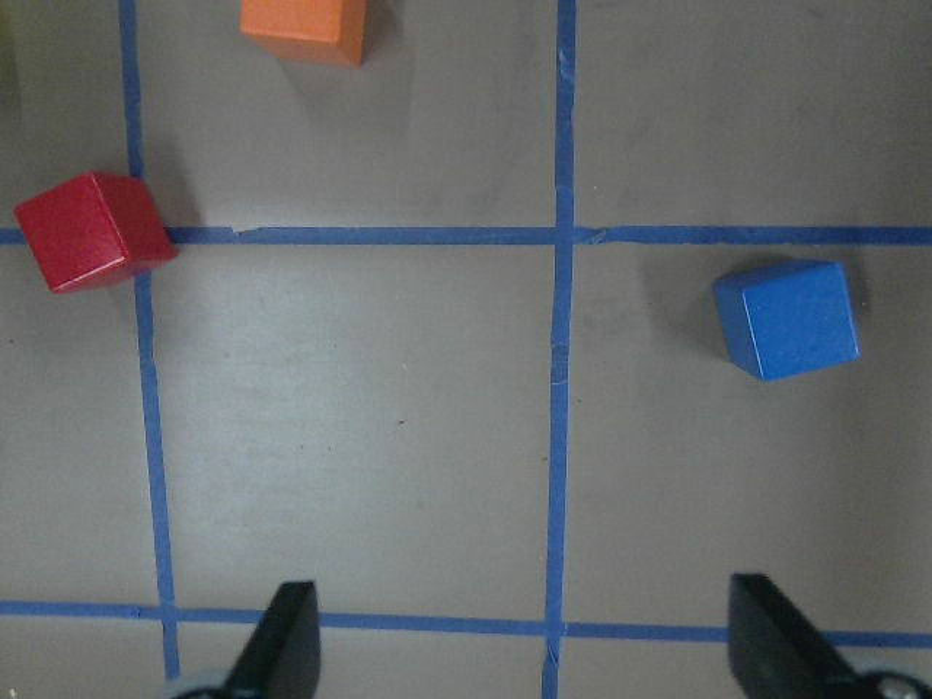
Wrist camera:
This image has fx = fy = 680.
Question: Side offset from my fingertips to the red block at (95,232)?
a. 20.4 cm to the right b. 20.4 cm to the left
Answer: b

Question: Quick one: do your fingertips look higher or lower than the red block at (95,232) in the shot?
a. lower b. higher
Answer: a

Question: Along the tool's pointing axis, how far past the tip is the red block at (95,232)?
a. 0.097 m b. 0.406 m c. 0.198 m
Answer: c

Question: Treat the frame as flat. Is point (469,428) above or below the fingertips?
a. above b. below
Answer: a

